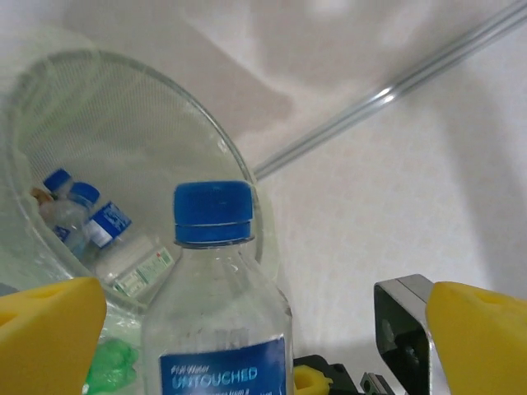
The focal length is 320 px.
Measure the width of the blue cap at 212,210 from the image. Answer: About 1.2 inches.
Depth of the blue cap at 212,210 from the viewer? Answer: The camera is 4.6 inches from the blue cap at 212,210.
